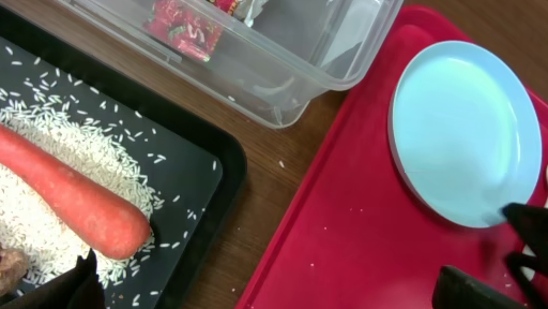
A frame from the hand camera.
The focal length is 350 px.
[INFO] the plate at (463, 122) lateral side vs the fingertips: right
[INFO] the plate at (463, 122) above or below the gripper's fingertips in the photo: above
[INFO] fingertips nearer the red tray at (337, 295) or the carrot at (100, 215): the carrot
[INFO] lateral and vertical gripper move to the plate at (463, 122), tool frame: right: 0.20 meters and down: 0.05 meters
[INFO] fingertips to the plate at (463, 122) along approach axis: 0.27 meters
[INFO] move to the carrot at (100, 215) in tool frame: left: 0.10 meters, down: 0.05 meters and forward: 0.11 meters
